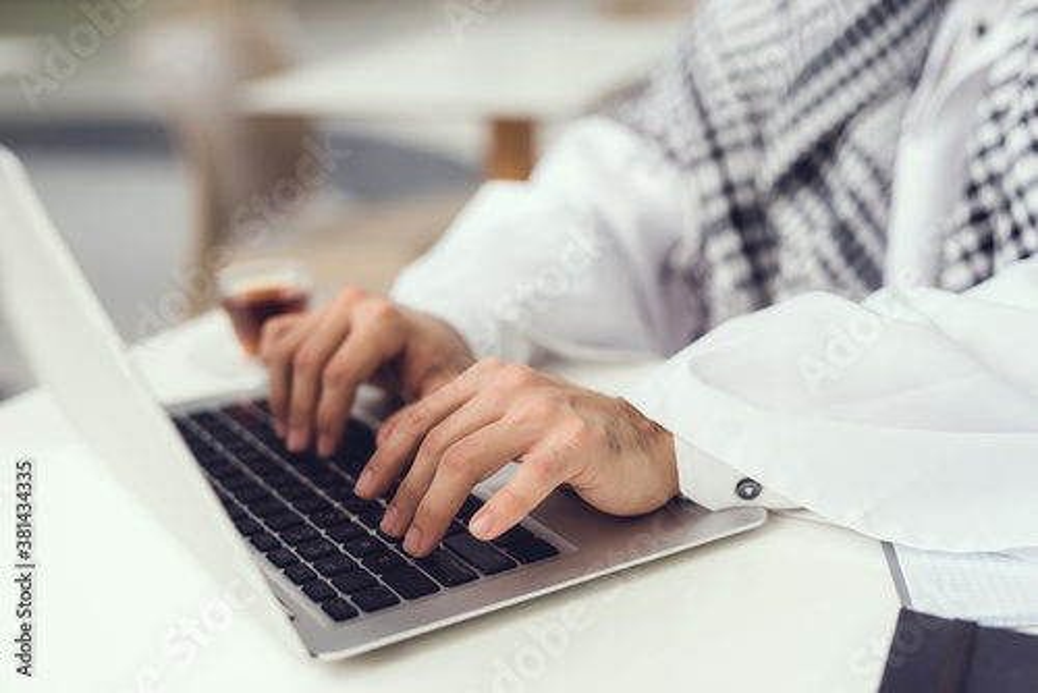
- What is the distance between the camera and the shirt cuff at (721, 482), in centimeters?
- 90.1 cm.
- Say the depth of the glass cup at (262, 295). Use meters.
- 1.221 m.
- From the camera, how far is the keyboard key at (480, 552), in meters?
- 0.859 m.
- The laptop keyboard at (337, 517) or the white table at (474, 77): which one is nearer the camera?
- The laptop keyboard.
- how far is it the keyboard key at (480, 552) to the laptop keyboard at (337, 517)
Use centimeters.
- 8.4 cm.
